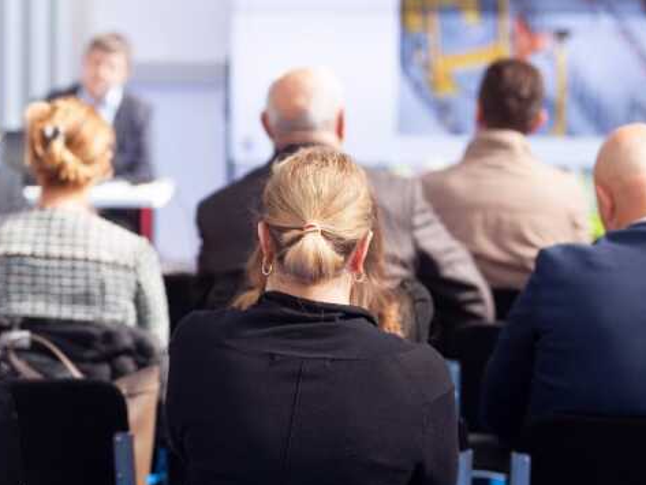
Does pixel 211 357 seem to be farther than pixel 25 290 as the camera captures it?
No

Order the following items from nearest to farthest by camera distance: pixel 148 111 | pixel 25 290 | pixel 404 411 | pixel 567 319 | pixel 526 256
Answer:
pixel 404 411
pixel 567 319
pixel 25 290
pixel 526 256
pixel 148 111

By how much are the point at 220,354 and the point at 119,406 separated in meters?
1.11

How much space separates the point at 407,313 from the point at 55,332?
81cm

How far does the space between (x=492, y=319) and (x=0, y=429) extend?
9.18ft

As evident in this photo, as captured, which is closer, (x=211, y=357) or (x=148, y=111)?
(x=211, y=357)

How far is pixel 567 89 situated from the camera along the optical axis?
37.5 feet

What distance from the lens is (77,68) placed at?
12.9m

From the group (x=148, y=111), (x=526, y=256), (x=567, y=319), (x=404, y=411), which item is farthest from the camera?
(x=148, y=111)

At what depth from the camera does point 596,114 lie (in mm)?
11450

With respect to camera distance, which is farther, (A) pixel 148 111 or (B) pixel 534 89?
(A) pixel 148 111

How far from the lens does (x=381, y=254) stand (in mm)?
4087

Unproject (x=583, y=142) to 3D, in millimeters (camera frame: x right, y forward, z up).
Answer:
(1332, 11431, 509)

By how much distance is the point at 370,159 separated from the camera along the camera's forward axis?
37.1ft

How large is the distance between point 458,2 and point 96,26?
2.34m

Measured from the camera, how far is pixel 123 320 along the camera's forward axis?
5.20m

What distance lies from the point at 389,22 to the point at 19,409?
23.4 ft

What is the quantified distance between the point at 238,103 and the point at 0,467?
26.5 feet

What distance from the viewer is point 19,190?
633cm

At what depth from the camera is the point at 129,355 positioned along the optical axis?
510 centimetres

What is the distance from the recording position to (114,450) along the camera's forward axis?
179 inches

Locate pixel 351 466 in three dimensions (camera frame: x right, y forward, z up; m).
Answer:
(0.04, 3.31, -0.33)

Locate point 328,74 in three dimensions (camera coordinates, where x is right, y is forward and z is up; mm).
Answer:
(14, 5661, 426)
